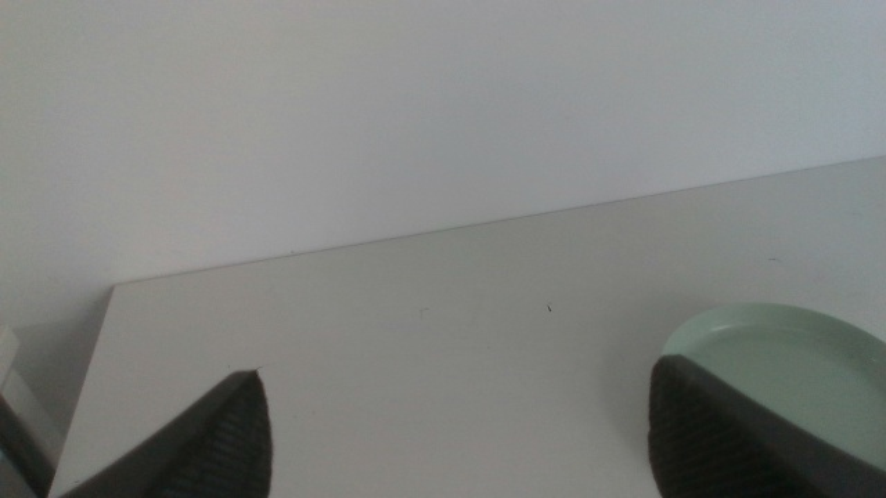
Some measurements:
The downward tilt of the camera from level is 36 deg.
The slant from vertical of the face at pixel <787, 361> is 88 deg.
